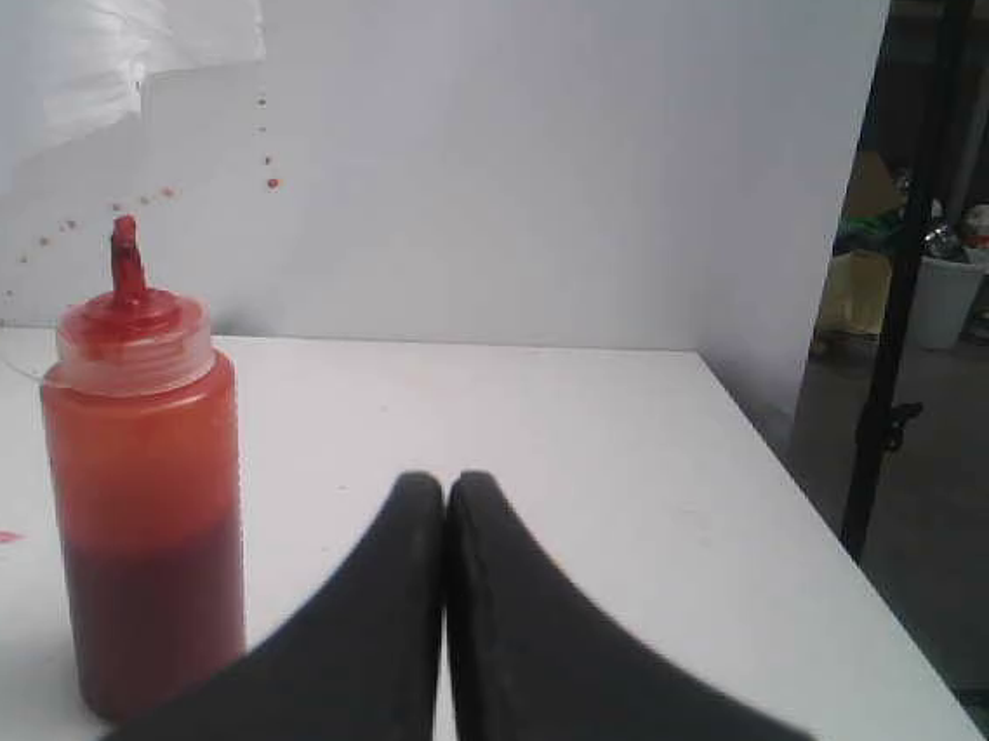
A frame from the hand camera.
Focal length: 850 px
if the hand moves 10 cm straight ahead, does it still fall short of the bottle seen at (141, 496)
yes
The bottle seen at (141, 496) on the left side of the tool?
yes
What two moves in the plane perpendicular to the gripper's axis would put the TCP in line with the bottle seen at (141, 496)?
left 10.5 cm and down 9.0 cm
